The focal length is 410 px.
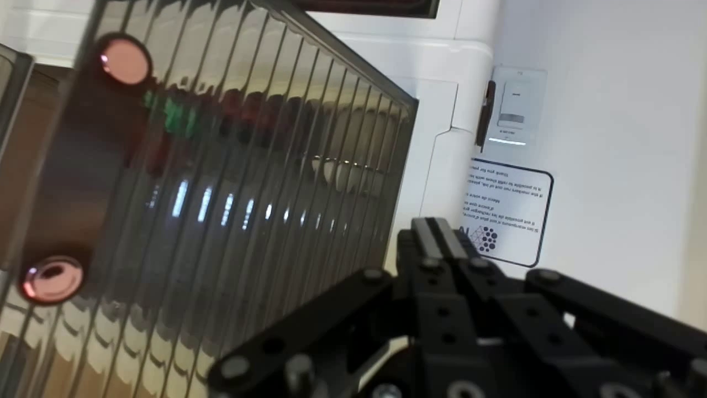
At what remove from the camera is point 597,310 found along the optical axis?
107mm

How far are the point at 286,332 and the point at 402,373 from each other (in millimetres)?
28

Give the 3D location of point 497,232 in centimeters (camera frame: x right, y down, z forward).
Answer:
(18.9, 4.2, 53.5)

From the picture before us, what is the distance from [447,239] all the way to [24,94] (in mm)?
463

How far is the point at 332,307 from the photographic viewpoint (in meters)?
0.104

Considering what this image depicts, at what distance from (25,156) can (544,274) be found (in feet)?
1.702

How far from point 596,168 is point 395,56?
0.358m

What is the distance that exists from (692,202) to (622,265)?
0.111 metres

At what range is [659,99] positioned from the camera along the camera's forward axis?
0.513m

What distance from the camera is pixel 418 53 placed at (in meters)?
0.288

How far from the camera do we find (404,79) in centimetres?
28.6

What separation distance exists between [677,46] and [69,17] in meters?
0.702

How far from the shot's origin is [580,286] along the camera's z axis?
0.118 m

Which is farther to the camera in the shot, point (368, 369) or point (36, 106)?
point (36, 106)

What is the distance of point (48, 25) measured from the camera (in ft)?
1.294

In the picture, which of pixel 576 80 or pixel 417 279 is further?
pixel 576 80

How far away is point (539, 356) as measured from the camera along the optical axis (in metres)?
0.085

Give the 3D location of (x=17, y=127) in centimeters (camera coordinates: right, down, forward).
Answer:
(-34.2, -7.4, 41.2)

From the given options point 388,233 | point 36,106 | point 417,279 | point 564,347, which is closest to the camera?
point 564,347

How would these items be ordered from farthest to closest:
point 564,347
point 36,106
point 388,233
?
1. point 36,106
2. point 388,233
3. point 564,347

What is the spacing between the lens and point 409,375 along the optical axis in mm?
86

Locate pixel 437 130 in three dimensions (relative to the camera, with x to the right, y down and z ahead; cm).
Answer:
(5.6, -4.6, 27.0)

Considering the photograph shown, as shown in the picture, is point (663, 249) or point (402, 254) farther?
point (663, 249)
